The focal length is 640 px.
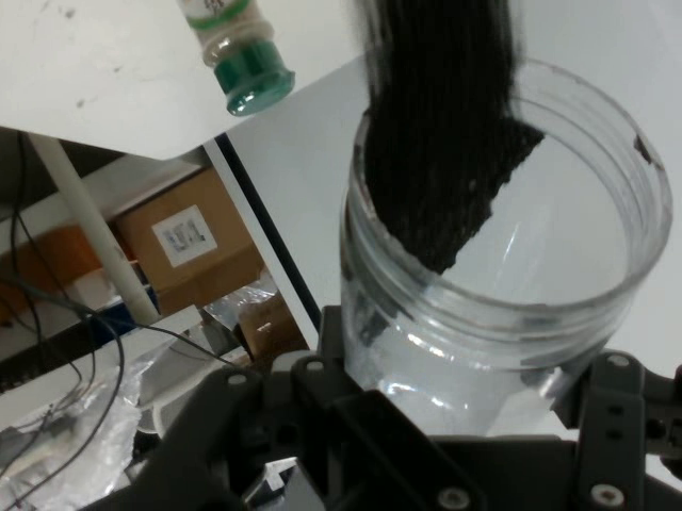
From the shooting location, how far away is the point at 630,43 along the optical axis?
0.87 meters

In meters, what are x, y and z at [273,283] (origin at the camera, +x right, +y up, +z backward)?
(-0.136, -0.059, -1.283)

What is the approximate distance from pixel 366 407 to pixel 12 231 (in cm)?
117.0

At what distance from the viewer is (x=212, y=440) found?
11.5cm

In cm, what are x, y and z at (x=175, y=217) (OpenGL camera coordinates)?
(-32.2, 7.1, -124.9)

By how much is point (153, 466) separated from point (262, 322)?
154.7cm

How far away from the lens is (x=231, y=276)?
1243 millimetres

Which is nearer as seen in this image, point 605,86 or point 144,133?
point 144,133

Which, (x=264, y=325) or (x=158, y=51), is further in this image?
(x=264, y=325)

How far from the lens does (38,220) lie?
1.14 metres

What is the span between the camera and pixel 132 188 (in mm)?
1160

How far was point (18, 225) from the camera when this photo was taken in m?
1.14

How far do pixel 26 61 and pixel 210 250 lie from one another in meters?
0.87

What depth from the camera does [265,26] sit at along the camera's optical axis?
316 millimetres

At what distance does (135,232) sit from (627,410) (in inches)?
48.30

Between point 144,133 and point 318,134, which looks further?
point 318,134

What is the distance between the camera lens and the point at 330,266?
3.292 ft

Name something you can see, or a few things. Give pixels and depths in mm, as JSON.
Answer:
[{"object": "green-capped bottle", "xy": [238, 52], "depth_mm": 308}]
